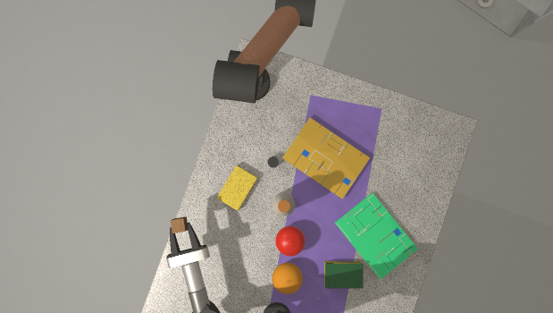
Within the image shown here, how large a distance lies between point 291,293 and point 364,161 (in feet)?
1.333

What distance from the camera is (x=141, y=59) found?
2179mm

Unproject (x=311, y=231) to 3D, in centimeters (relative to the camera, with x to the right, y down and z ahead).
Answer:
(9.7, 20.7, 133.7)

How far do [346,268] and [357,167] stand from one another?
275mm

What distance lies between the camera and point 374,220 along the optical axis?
132.4 centimetres

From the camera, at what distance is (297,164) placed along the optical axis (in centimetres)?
132.7

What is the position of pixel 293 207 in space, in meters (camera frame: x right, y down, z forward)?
(0.043, 0.127, 1.210)

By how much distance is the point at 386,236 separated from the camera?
4.338 feet

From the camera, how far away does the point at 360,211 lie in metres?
1.326

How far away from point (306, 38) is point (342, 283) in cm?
123.8

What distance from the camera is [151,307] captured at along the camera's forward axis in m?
1.336

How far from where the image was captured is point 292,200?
121.1 cm

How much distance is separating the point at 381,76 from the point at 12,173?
1.723 meters

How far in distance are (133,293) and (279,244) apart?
1141 millimetres

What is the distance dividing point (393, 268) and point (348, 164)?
307 millimetres

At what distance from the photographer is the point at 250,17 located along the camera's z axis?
2180mm

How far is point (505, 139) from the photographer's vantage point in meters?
2.144

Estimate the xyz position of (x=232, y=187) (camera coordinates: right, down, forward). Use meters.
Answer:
(-0.120, 0.085, 1.318)
